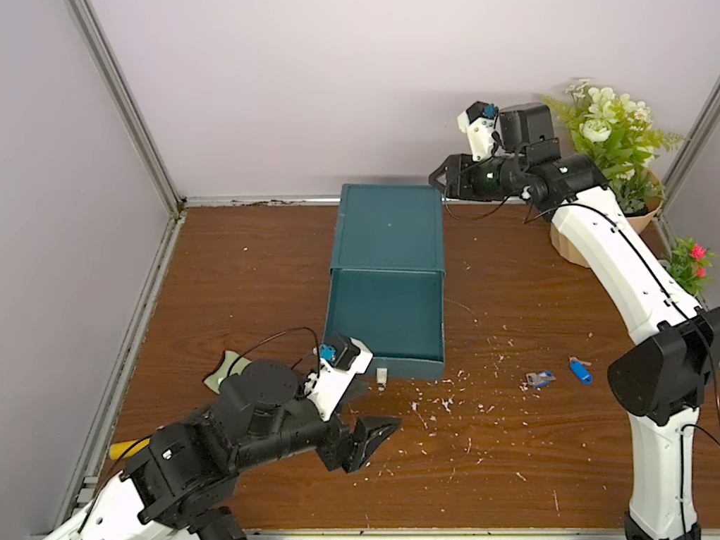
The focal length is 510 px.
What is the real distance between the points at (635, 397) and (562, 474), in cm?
35.3
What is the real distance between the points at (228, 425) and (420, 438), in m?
0.464
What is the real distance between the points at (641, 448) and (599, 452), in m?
0.274
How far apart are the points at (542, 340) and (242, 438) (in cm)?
66.1
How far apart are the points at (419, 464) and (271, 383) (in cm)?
44.2
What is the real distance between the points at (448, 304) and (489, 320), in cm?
8.8
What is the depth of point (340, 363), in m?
0.561
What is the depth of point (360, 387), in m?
0.680
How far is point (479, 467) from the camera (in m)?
0.851
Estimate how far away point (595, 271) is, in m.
0.590
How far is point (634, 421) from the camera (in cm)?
59.7
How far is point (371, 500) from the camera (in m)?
0.820
